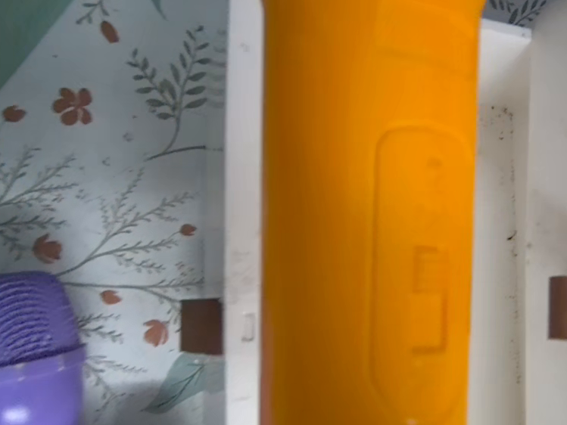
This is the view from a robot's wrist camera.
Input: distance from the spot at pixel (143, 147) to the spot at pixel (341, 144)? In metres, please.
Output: roughly 0.198 metres
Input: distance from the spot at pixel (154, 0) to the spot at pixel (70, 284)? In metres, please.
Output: roughly 0.130 metres
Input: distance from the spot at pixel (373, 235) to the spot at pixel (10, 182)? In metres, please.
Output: roughly 0.212 metres
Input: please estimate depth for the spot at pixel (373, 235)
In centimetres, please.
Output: About 6.7 centimetres from the camera.
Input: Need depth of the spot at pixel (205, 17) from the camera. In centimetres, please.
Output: Roughly 26.9 centimetres from the viewpoint.
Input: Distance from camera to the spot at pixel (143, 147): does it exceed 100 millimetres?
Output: yep
